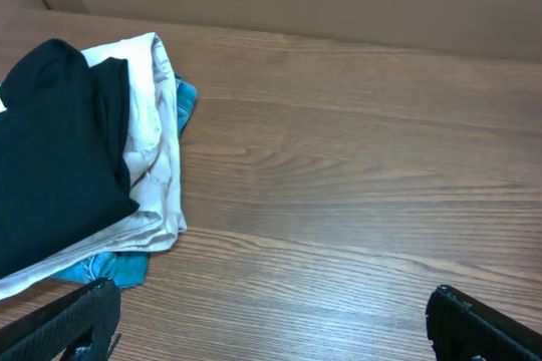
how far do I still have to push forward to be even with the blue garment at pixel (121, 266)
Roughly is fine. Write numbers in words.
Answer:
nineteen centimetres
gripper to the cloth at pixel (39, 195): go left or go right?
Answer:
left
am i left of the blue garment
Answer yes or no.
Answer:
no
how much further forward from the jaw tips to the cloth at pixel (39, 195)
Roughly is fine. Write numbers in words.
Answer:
seventeen centimetres
